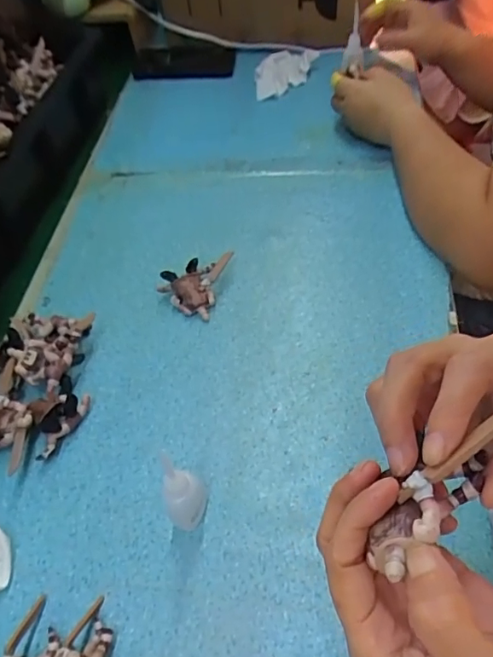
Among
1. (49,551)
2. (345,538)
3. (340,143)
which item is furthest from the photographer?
(340,143)

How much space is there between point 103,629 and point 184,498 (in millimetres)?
101

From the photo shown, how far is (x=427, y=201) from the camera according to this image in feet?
1.710

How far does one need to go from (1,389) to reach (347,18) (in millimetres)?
727

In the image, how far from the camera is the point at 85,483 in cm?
40.6

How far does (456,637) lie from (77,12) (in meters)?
0.922

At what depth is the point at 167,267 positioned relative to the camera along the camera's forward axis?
56.6 centimetres

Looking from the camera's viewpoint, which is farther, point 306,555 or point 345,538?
point 306,555

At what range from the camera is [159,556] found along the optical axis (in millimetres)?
363

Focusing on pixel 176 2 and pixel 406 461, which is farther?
pixel 176 2

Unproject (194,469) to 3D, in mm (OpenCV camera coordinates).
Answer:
(-42, 115, 406)

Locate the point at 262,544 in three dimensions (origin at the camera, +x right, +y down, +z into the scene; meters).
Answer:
(0.012, 0.160, 0.361)

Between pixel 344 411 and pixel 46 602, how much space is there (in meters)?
0.268

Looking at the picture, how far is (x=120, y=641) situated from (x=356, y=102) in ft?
2.013

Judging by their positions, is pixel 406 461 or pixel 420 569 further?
pixel 406 461

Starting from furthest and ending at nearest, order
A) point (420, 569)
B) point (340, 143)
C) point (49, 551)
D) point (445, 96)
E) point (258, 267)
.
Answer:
1. point (445, 96)
2. point (340, 143)
3. point (258, 267)
4. point (49, 551)
5. point (420, 569)

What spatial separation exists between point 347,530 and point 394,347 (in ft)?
1.012

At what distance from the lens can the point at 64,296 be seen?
540 millimetres

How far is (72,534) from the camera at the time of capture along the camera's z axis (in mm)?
377

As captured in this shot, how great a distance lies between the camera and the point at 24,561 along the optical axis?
369mm

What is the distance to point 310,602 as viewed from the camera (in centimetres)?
33.2

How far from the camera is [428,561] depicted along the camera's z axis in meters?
0.163

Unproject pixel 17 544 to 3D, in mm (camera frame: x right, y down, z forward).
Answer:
(-172, 163, 379)
